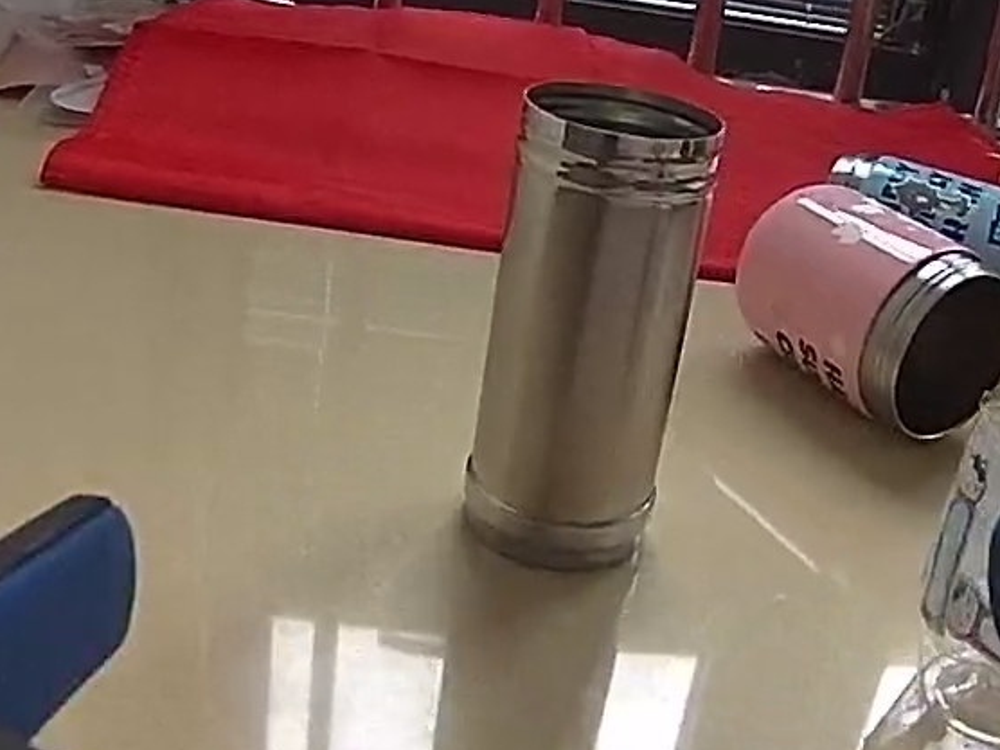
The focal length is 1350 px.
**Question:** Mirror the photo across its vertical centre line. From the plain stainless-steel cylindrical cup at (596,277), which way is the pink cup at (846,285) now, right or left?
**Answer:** left

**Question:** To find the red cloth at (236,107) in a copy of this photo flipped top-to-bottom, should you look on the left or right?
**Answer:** left

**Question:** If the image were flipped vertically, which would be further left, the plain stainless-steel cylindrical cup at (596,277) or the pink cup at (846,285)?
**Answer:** the plain stainless-steel cylindrical cup

